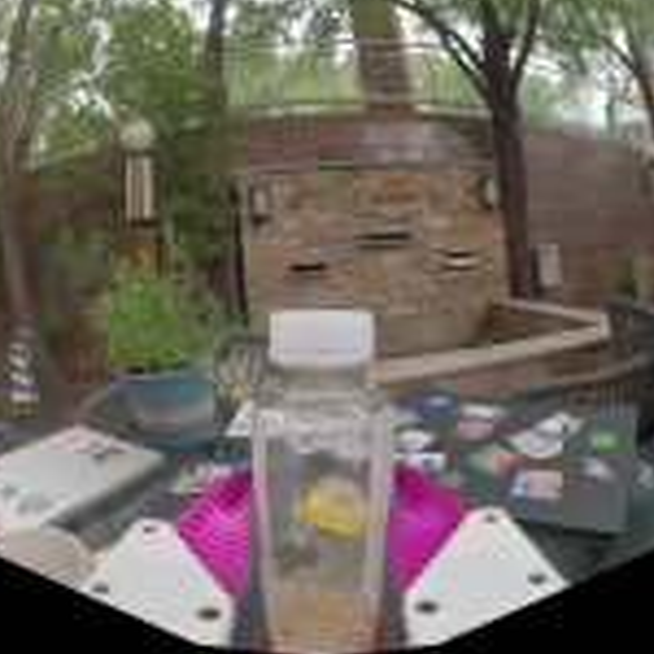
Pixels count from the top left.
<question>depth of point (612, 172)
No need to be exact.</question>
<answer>I'd say 3.47 meters.</answer>
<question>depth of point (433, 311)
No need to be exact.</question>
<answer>I'd say 3.32 meters.</answer>
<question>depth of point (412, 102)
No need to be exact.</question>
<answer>I'd say 3.13 meters.</answer>
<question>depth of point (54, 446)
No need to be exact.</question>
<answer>I'd say 0.43 meters.</answer>
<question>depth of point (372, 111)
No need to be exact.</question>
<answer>I'd say 3.10 meters.</answer>
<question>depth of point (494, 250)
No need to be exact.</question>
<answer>I'd say 3.31 meters.</answer>
